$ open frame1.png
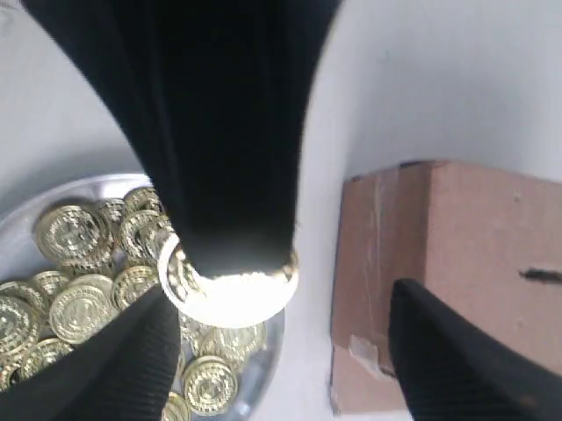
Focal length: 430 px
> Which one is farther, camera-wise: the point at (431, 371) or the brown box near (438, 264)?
I'd go with the brown box near (438, 264).
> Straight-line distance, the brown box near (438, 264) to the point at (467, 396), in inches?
About 6.9 in, straight-line.
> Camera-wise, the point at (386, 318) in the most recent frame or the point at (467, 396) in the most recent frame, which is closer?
The point at (467, 396) in the most recent frame, I think.
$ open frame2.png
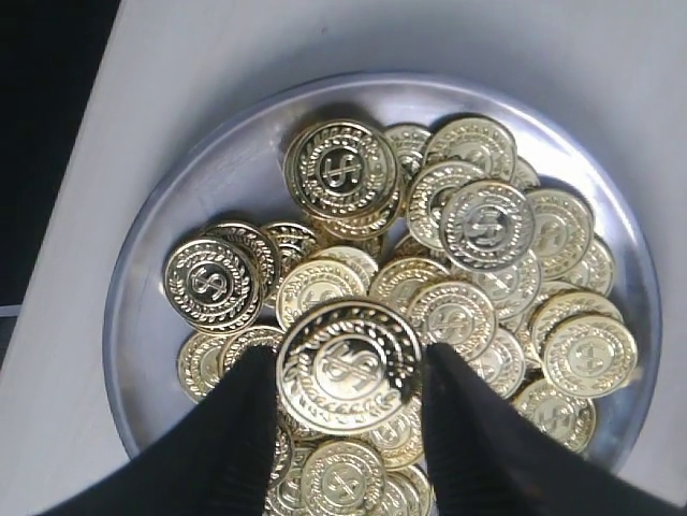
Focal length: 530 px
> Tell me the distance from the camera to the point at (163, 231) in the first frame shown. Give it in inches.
Roughly 11.0 in.
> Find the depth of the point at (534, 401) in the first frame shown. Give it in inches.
Estimated at 2.5 in.
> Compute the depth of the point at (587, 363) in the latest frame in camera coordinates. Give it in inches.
About 7.7 in from the camera.
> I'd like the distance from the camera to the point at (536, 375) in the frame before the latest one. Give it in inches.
Estimated at 2.9 in.
